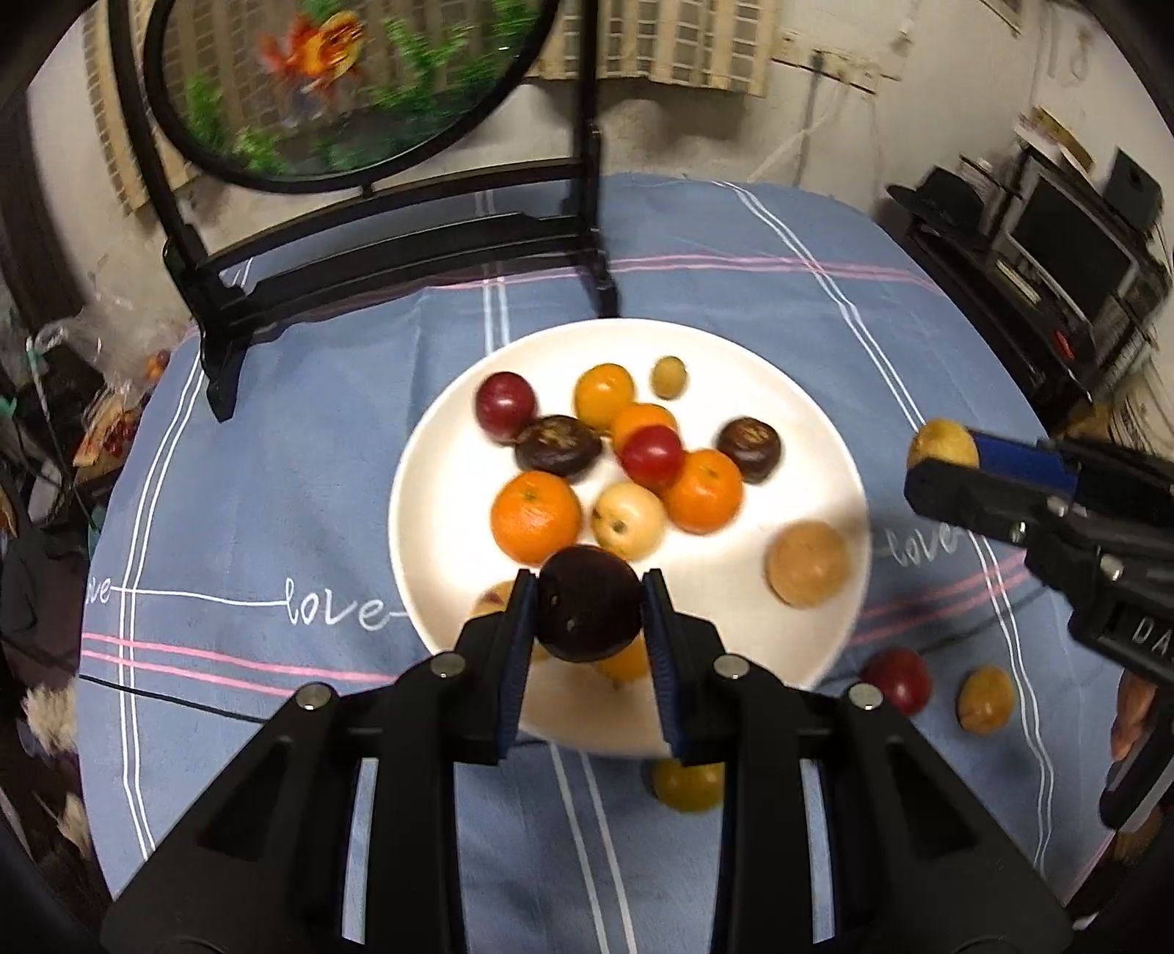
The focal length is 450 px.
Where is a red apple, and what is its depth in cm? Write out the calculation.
Location: (507, 405)
Edges: (482, 427), (527, 382)
Apparent span = sqrt((527 - 482)^2 + (427 - 382)^2) = 64 px
Real span: about 3.5 cm
Distance = focal length * real span / apparent span = 450 * 3.5 / 64 = 24.6 cm
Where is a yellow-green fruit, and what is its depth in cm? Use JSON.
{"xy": [939, 439], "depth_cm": 10.4}
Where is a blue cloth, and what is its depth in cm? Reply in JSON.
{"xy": [242, 581], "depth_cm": 21.0}
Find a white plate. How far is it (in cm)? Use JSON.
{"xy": [446, 558], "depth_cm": 21.7}
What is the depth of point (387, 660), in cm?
19.3
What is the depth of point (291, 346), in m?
0.319
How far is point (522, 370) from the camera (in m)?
0.275
